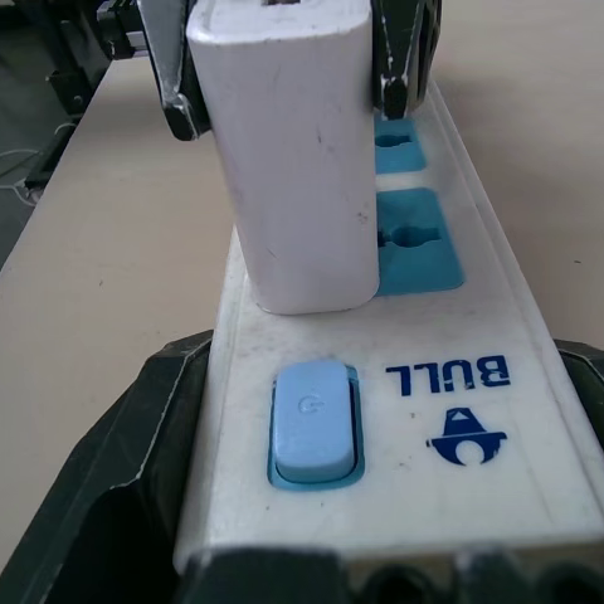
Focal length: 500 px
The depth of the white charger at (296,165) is 2.7 in.
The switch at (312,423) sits 2.6 in from the camera.
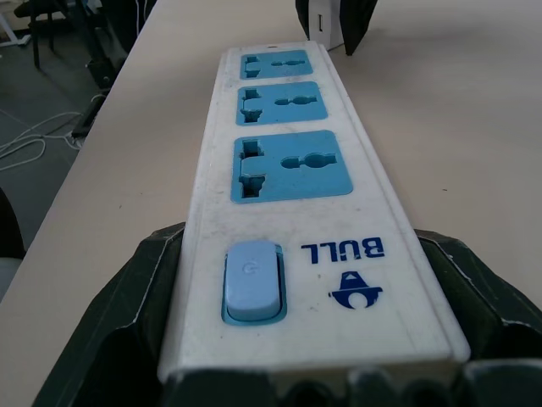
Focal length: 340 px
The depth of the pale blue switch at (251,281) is 2.5 in.
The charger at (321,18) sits 8.8 in from the camera.
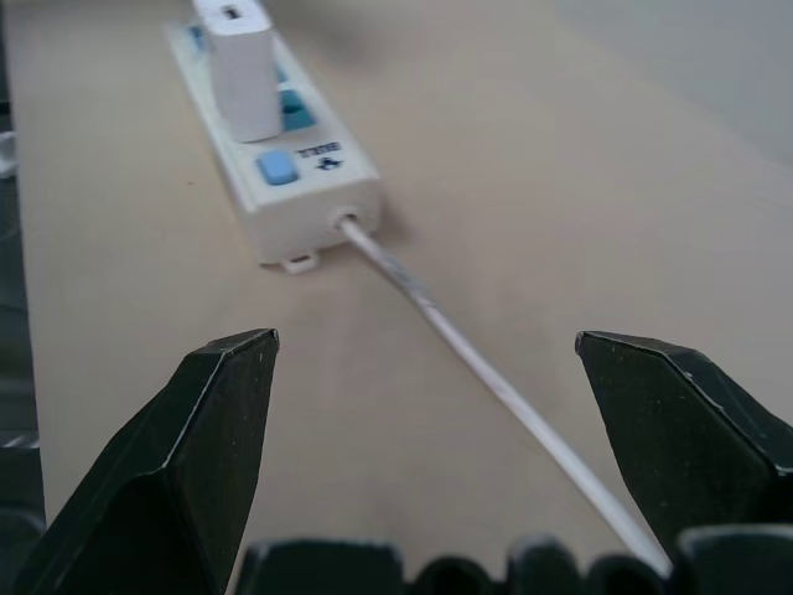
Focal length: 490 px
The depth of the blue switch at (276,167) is 7.7 in.
